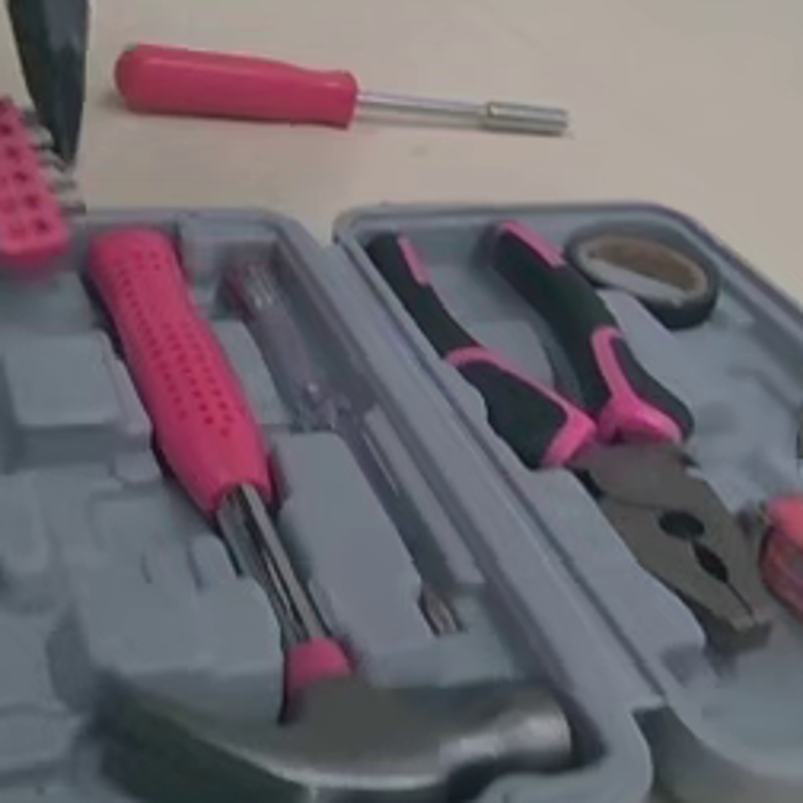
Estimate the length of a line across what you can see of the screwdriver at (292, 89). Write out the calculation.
Actual size ≈ 17.2 cm
Edges: (115, 76), (563, 110)
Size in the image = √((563 - 115)² + (110 - 76)²) = 449 px
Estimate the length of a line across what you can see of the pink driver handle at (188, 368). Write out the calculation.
Actual size ≈ 2.0 cm
Edges: (139, 391), (220, 354)
Size in the image = √((220 - 139)² + (391 - 354)²) = 89 px
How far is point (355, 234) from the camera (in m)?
0.344
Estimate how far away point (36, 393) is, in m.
0.259
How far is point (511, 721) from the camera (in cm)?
20.5
